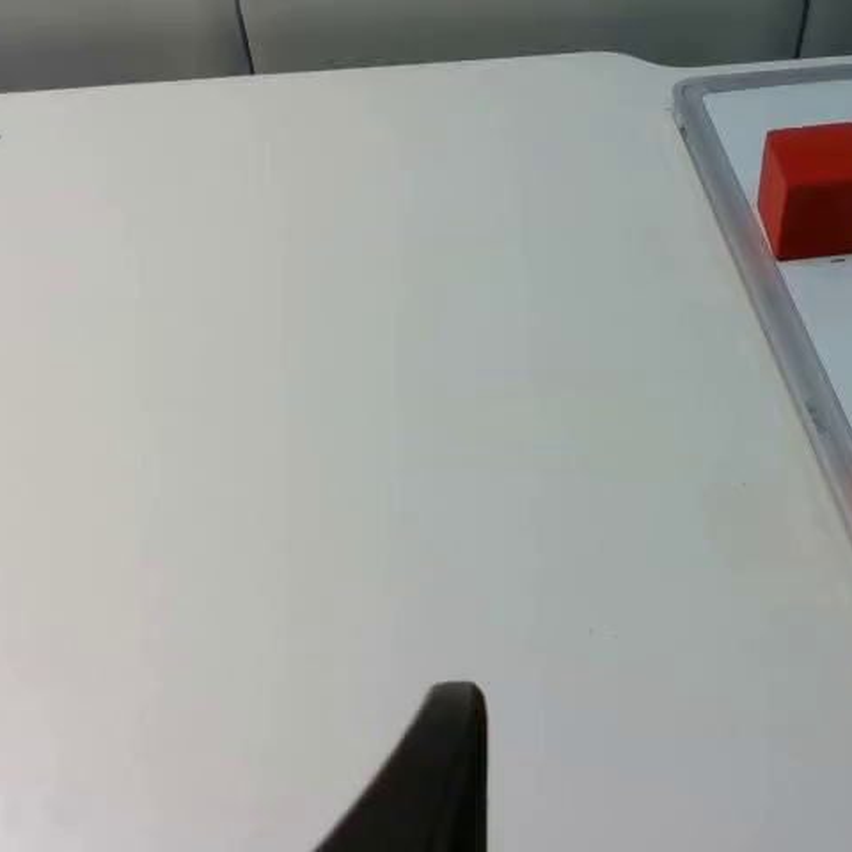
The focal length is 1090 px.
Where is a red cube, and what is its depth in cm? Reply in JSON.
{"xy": [819, 194], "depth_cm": 55.3}
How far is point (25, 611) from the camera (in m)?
0.447
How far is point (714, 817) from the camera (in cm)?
38.9
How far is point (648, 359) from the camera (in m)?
0.542
